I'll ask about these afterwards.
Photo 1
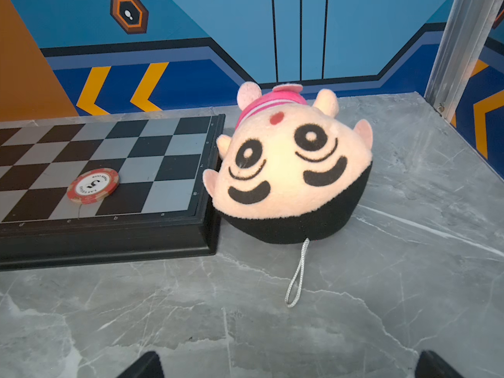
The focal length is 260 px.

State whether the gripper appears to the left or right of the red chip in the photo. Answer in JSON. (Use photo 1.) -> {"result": "right"}
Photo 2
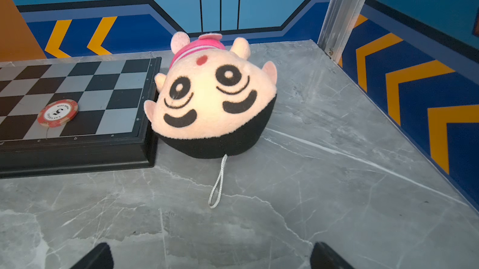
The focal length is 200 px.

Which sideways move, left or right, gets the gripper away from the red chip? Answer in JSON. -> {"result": "right"}
